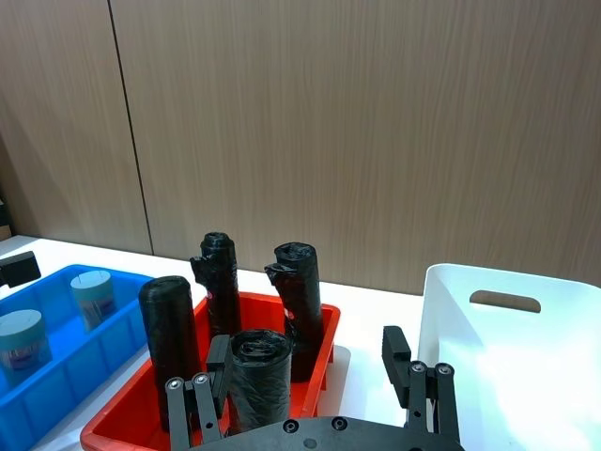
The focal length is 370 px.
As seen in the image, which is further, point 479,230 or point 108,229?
point 108,229

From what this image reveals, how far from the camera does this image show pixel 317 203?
2.004 ft

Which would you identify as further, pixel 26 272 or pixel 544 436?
pixel 544 436

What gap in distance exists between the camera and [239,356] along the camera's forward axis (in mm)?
247

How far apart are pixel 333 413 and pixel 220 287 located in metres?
0.189

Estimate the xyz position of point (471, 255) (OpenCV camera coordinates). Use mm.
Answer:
(265, 45, 564)

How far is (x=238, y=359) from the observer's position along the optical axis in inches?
9.62

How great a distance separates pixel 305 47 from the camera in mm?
530

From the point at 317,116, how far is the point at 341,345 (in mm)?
334

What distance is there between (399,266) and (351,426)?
528 mm

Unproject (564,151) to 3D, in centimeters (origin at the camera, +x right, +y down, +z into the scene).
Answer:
(34.8, -9.7, 47.9)

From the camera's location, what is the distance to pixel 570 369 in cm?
43.3

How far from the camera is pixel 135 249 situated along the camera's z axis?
771mm

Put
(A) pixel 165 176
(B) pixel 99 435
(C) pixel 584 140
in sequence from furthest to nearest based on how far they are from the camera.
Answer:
(A) pixel 165 176 > (C) pixel 584 140 > (B) pixel 99 435

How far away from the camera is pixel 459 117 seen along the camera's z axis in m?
0.502

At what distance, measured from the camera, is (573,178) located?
1.596ft

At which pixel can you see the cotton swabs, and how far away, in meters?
(94, 296), 0.487 meters

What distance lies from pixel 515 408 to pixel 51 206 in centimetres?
90.3
